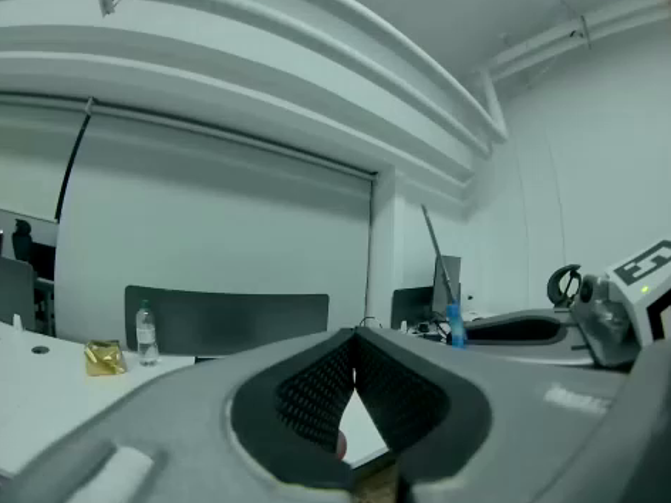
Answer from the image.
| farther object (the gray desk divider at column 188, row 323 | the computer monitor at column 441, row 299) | the computer monitor |
